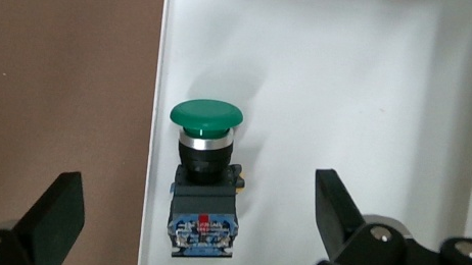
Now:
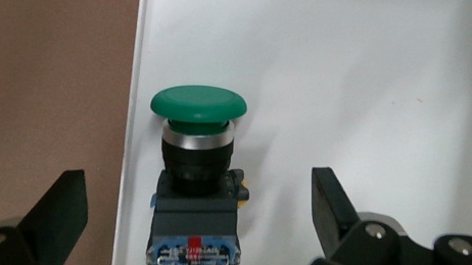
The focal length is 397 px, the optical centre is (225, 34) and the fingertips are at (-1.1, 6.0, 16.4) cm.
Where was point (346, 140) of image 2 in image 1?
[324, 141]
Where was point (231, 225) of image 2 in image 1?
[231, 206]
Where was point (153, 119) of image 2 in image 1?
[172, 125]
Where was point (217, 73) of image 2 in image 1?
[221, 89]
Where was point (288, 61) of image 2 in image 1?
[277, 80]
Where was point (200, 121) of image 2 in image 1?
[207, 129]
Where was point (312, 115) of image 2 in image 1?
[296, 122]
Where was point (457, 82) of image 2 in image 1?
[412, 94]
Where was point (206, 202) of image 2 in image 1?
[212, 189]
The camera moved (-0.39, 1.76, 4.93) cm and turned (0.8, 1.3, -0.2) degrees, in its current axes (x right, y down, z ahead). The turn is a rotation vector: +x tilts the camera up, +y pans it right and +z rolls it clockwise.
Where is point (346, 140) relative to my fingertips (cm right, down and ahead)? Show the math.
Match in image 1: (324, 141)
Lens distortion: small
With the camera's turn undone = (324, 141) rotated by (-0.8, -1.3, 0.2) degrees = (314, 147)
Shift in x = 314 - 346 = -32 px
Pixels from centre = 314 - 225 = 89 px
Depth = (focal length * move right - pixels from centre * move ahead) / shift = (397 * (-0.39) - 89 * 4.93) / (-32) = (-154.83 - 438.77) / (-32) = -593.6 / (-32) = 18.6 cm
Right of the camera = (x - centre x) * depth / focal length = (346 - 225) * 18.6 / 397 = 5.7 cm
Down from the camera = (y - centre y) * depth / focal length = (140 - 34) * 18.6 / 397 = 5.0 cm
Offset = (right, down, depth) - fingertips = (5.7, 5.0, 18.6) - (-1.1, 6.0, 16.4) = (6.8, -1.0, 2.2) cm
Between the fingers? no
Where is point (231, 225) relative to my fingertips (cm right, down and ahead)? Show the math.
Match in image 1: (231, 206)
Lens distortion: small
With the camera's turn undone = (231, 206) rotated by (-0.8, -1.3, 0.2) degrees = (221, 213)
Shift in y = 213 - 225 = -12 px
Pixels from centre = 213 - 34 = 179 px
Depth = (focal length * move down - pixels from centre * move ahead) / shift = (397 * 1.76 - 179 * 4.93) / (-12) = (698.72 - 882.47) / (-12) = -183.75 / (-12) = 15.3 cm
Right of the camera = (x - centre x) * depth / focal length = (231 - 225) * 15.3 / 397 = 0.2 cm
Down from the camera = (y - centre y) * depth / focal length = (225 - 34) * 15.3 / 397 = 7.4 cm
Offset = (right, down, depth) - fingertips = (0.2, 7.4, 15.3) - (-1.1, 6.0, 16.4) = (1.3, 1.4, -1.1) cm
Between the fingers? maybe
